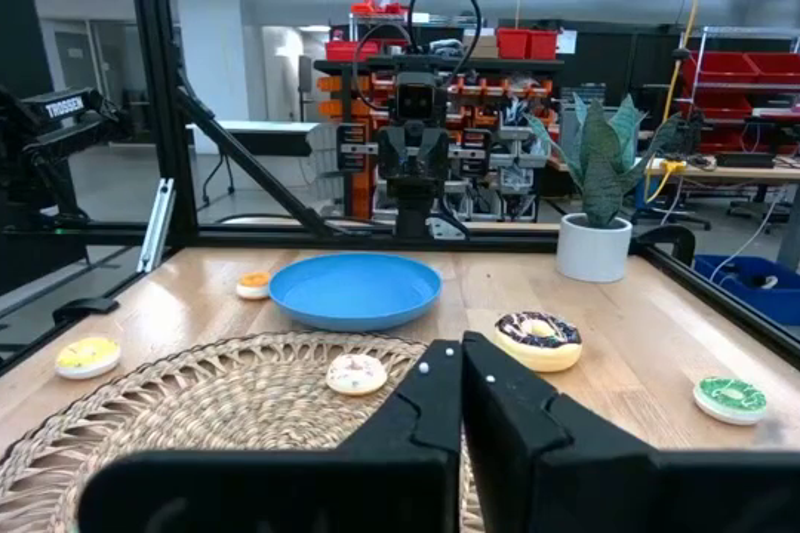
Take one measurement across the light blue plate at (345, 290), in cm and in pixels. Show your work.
Real span ≈ 18.7 cm
Opposite edges: (270, 292), (439, 292)
Span in the image = 439 - 270 = 169 px
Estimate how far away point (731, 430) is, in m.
0.37
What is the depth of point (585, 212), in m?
0.66
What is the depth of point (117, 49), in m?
4.16
